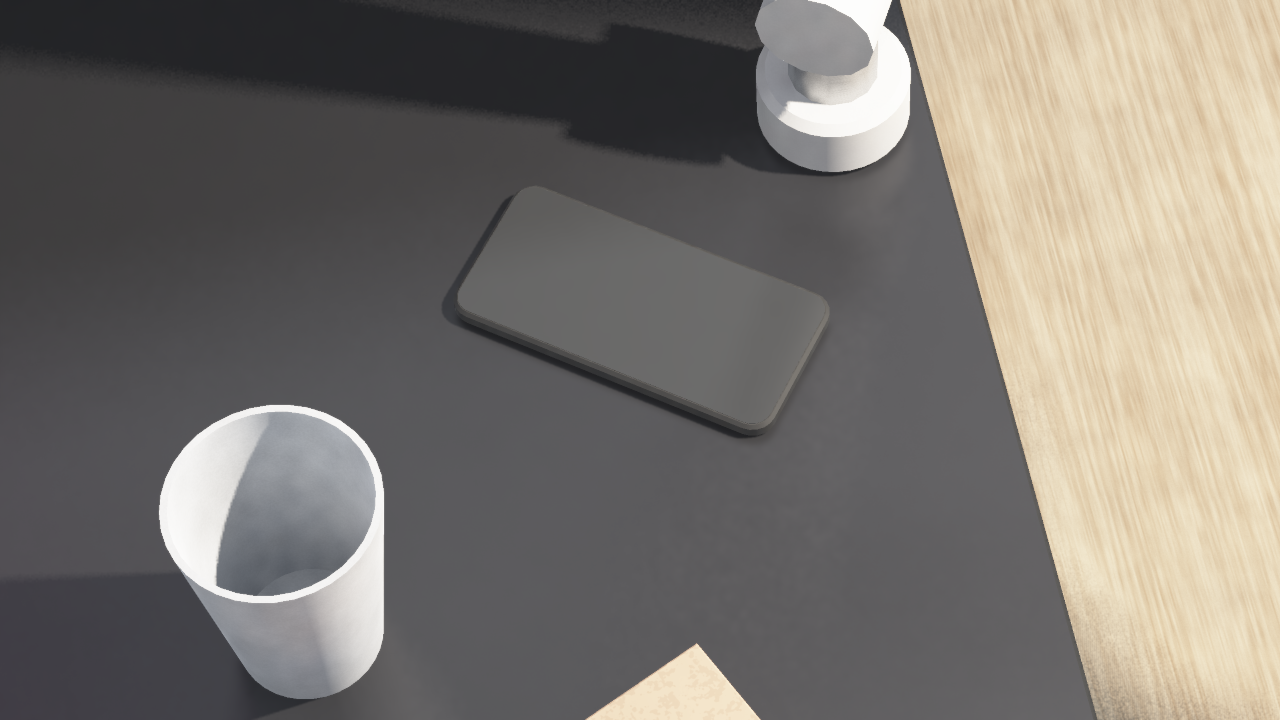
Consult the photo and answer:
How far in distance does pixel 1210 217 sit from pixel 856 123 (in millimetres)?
918

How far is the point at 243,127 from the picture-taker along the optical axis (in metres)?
1.54

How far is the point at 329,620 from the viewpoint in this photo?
4.339ft

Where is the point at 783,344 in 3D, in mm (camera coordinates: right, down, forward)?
(61, -7, 1458)

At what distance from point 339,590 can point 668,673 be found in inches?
5.55

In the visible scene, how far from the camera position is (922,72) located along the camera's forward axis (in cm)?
242.6

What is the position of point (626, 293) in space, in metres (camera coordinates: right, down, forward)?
(-0.006, -0.029, 1.475)

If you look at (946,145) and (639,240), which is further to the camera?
(946,145)

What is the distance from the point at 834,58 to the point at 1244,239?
0.96m

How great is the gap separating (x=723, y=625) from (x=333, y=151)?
0.30 m

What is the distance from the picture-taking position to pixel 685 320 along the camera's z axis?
4.812ft

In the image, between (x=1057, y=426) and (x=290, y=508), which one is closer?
(x=290, y=508)

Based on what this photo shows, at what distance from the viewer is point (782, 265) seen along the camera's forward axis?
148.8cm

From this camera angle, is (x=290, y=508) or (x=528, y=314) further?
(x=528, y=314)

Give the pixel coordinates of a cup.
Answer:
(283, 535)

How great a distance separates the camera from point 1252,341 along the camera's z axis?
2299mm

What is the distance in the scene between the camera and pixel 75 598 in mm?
1422

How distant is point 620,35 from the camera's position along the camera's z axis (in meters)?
1.56
